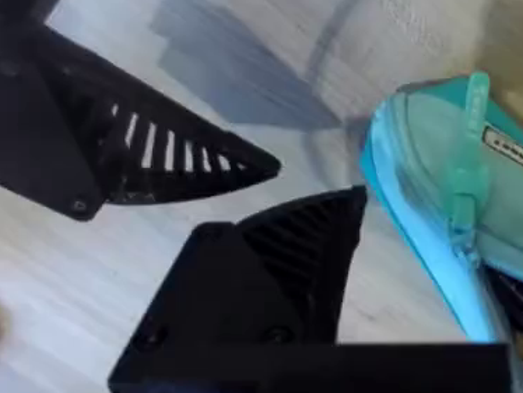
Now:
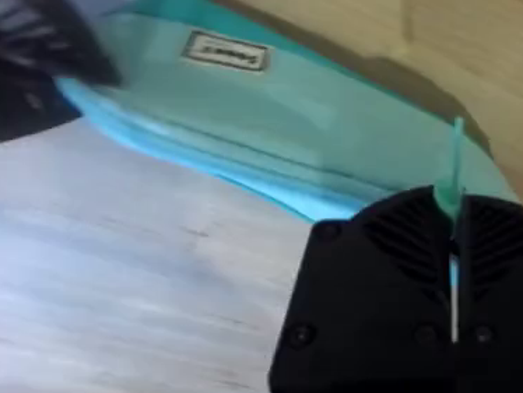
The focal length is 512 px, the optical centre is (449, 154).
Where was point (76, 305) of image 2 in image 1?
hidden
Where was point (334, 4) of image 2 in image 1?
out of view
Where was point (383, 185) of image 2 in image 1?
out of view
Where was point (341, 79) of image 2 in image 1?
out of view
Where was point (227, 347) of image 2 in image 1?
out of view
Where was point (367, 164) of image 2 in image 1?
out of view
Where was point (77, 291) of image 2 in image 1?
hidden
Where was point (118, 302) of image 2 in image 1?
hidden
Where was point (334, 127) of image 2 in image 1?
out of view
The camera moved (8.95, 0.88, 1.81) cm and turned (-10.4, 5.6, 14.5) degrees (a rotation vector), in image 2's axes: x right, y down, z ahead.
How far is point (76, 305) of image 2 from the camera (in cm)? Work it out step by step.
In image 1: hidden, so can't triangulate
Depth ≈ 32.4 cm
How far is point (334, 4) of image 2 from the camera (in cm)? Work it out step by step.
In image 1: out of view, so can't triangulate
Depth ≈ 26.0 cm
